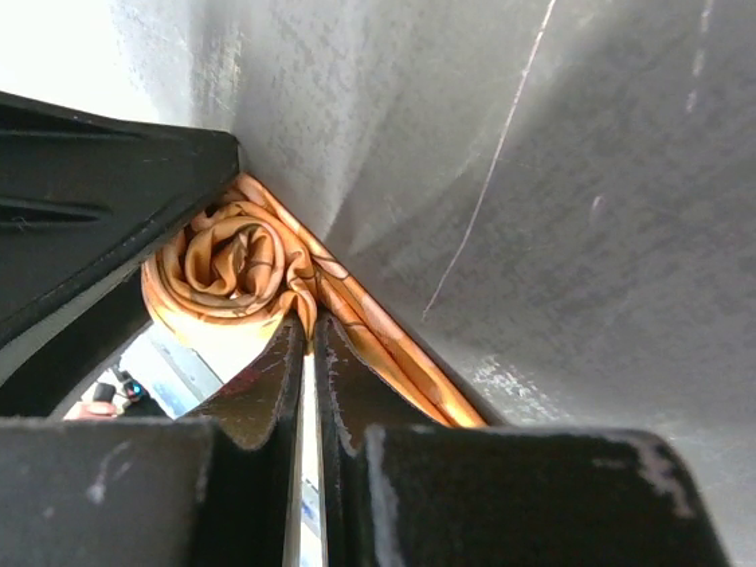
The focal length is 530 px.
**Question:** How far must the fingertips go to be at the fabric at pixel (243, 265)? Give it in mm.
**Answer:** 27 mm

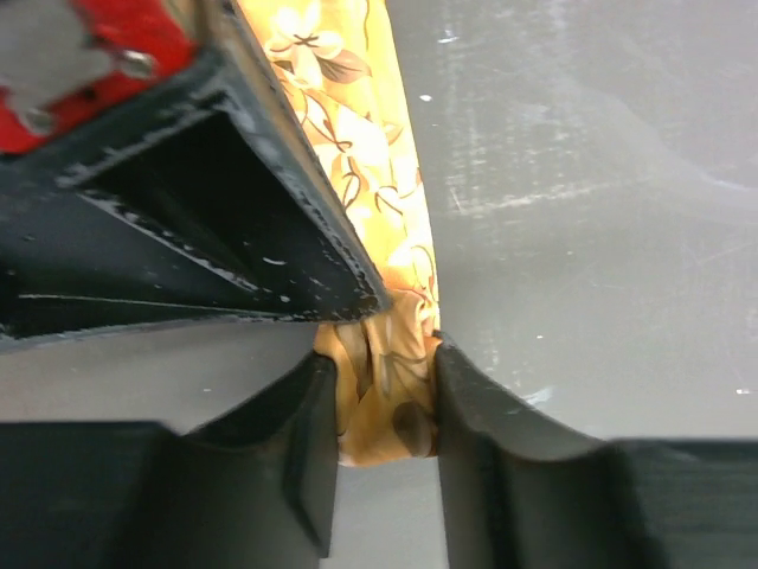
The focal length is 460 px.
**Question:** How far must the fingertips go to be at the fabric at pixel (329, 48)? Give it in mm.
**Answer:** 87 mm

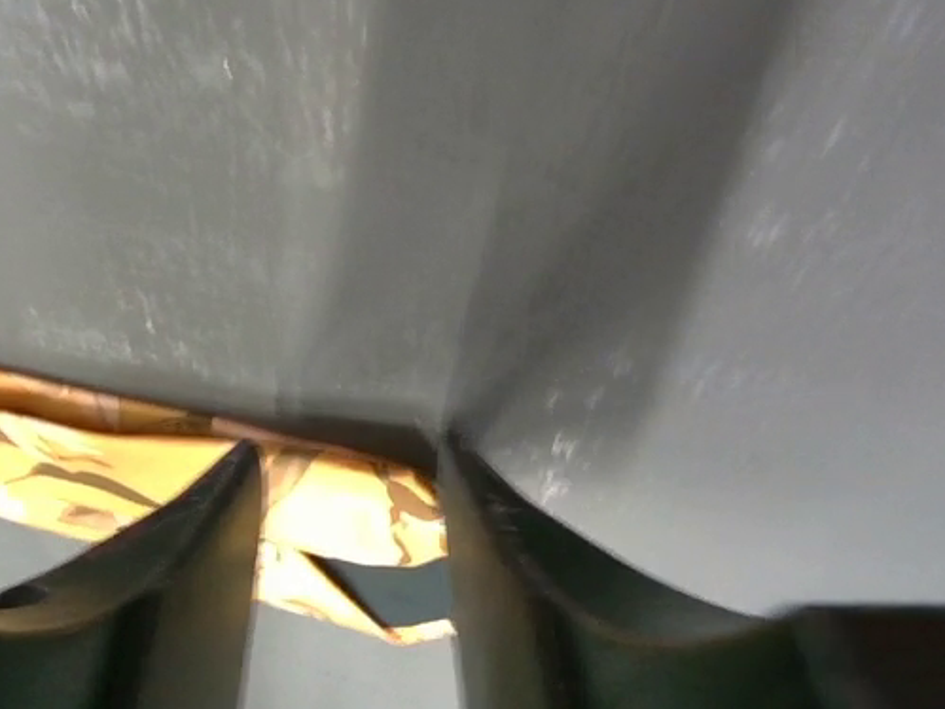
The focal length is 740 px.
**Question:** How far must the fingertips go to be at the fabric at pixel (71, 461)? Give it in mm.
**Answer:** 74 mm

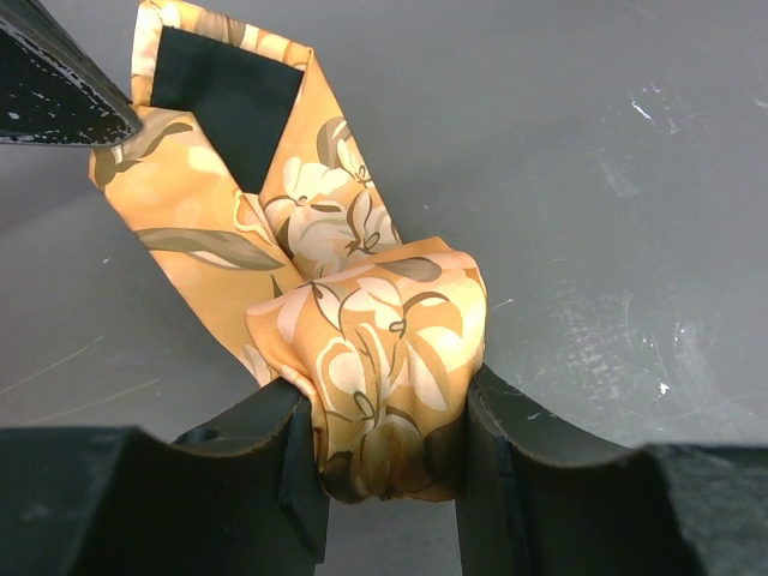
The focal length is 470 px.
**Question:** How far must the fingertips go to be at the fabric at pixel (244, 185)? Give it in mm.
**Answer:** 72 mm

